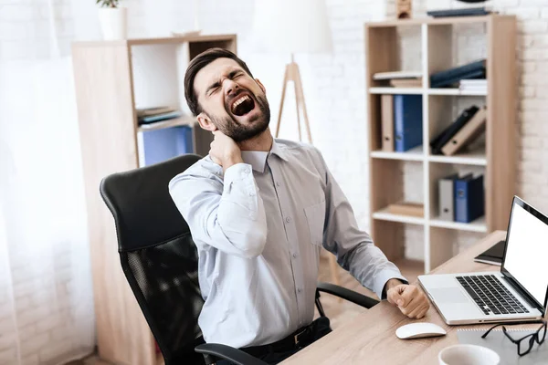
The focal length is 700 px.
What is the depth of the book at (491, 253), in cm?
218.2
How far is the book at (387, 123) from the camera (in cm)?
404.3
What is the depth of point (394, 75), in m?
3.950
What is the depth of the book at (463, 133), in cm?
383.6
